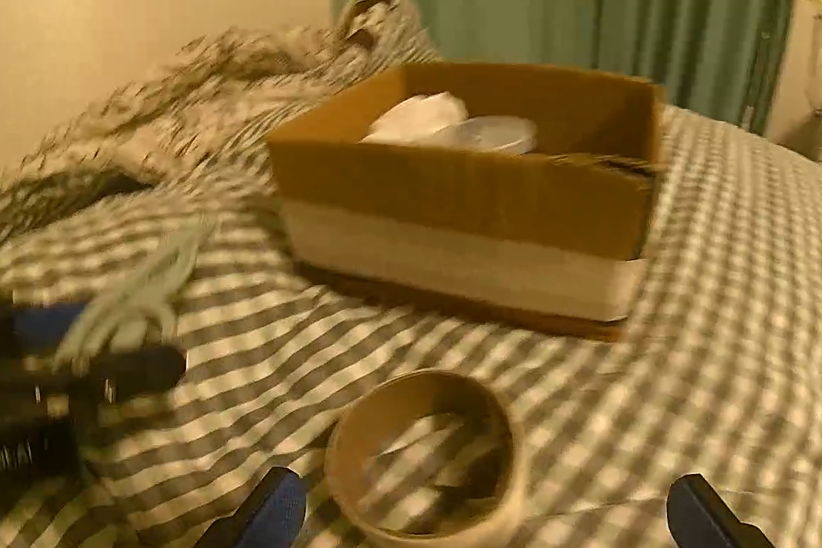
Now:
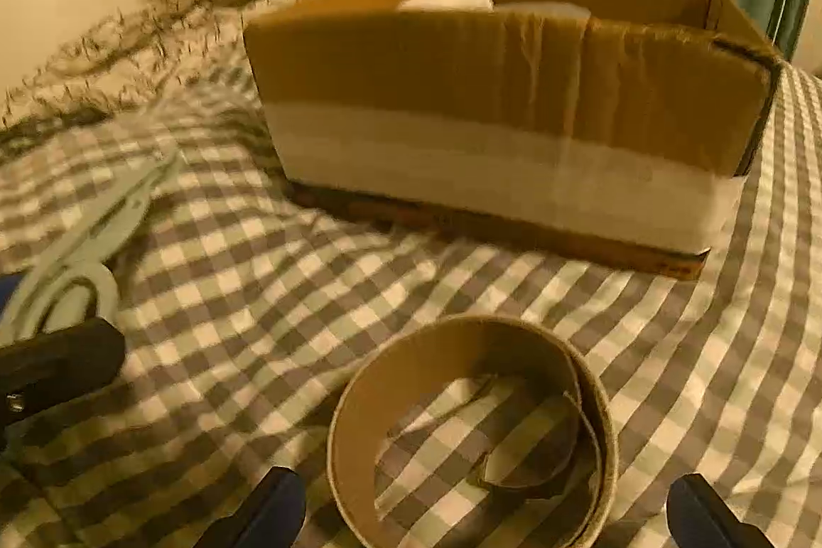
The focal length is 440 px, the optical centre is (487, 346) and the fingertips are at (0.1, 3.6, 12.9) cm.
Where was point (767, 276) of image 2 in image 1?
[673, 334]
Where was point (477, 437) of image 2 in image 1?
[434, 456]
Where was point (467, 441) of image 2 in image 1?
[427, 459]
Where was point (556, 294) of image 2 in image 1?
[501, 355]
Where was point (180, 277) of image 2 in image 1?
[216, 333]
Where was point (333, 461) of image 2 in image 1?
[331, 471]
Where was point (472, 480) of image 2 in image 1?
[430, 485]
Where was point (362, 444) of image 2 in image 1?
[353, 460]
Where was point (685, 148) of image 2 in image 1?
[591, 243]
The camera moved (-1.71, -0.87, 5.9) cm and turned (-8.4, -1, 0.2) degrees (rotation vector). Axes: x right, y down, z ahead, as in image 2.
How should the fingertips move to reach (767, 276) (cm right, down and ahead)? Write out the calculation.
Match in image 1: (673, 334)
Lens distortion: too large to triangulate
Estimated depth ~ 17.1 cm
Right of the camera ~ 12.9 cm
Down from the camera ~ -3.3 cm
Offset = (right, down, depth) - fingertips = (12.9, -3.3, 17.1) - (0.1, 3.6, 12.9) = (12.8, -6.9, 4.2) cm
Would the fingertips close on that exact spot? no
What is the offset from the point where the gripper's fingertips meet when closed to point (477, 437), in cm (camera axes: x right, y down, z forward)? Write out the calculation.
Match in image 1: (434, 456)
Lens distortion: small
Without the rotation = (434, 456) rotated by (8.4, 1, -0.2) degrees = (443, 389)
Disparity in y = 389 - 437 = -48 px
Pixels from centre = 389 - 346 = 43 px
Depth = (focal length * move down - pixels from centre * move ahead) / disparity = (440 * (-0.87) - 43 * 5.9) / (-48) = (-382.8 - 253.7) / (-48) = -636.5 / (-48) = 13.3 cm
Right of the camera = (x - centre x) * depth / focal length = (477 - 487) * 13.3 / 440 = -0.3 cm
Down from the camera = (y - centre y) * depth / focal length = (437 - 346) * 13.3 / 440 = 2.8 cm
Offset = (right, down, depth) - fingertips = (-0.3, 2.8, 13.3) - (0.1, 3.6, 12.9) = (-0.4, -0.8, 0.4) cm
Would the fingertips close on that exact spot? maybe
